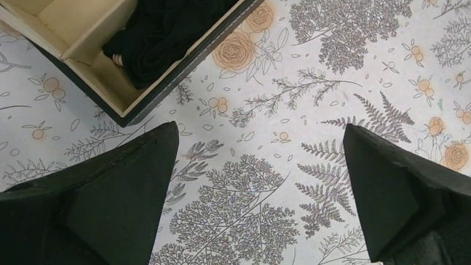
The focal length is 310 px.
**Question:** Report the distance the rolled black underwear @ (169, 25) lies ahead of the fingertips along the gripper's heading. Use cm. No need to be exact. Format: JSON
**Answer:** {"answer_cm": 9}

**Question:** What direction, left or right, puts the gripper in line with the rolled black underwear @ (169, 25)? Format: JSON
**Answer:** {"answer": "left"}

